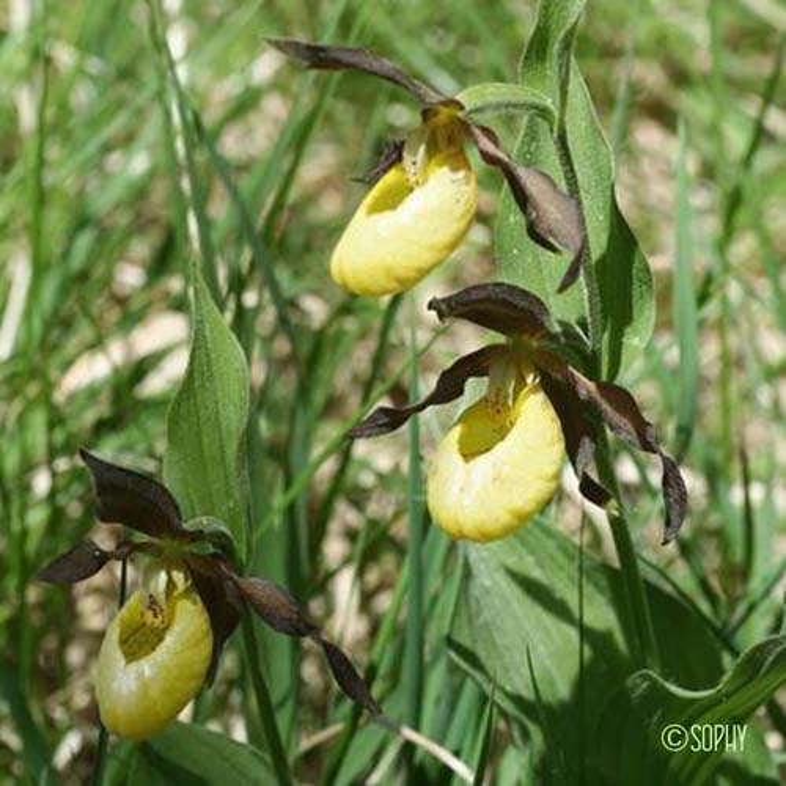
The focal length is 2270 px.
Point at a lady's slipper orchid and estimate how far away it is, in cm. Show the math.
Position in the image: (173, 606)
Opposite edges: (82, 451), (371, 712)
Apparent size = √((371 - 82)² + (712 - 451)²) = 389 px
Real size ≈ 7.3 cm
Depth = focal length × real size / apparent size = 2270 × 7.3 / 389 = 42.6 cm
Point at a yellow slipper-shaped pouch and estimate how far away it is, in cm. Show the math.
Position in the image: (497, 466)
Opposite edges: (448, 533), (547, 398)
Apparent size = √((547 - 448)² + (533 - 398)²) = 167 px
Real size ≈ 3.1 cm
Depth = focal length × real size / apparent size = 2270 × 3.1 / 167 = 42.1 cm
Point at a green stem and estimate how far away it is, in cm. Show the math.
Position in the image: (602, 450)
Opposite edges: (565, 73), (650, 667)
Apparent size = √((650 - 565)² + (667 - 73)²) = 600 px
Real size ≈ 11.9 cm
Depth = focal length × real size / apparent size = 2270 × 11.9 / 600 = 45.0 cm
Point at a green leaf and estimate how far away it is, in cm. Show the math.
Position in the image: (211, 423)
Opposite edges: (195, 269), (242, 552)
Apparent size = √((242 - 195)² + (552 - 269)²) = 287 px
Real size ≈ 5.4 cm
Depth = focal length × real size / apparent size = 2270 × 5.4 / 287 = 42.7 cm
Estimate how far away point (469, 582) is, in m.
0.487
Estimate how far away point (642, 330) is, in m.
0.460
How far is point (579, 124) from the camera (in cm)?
45.5
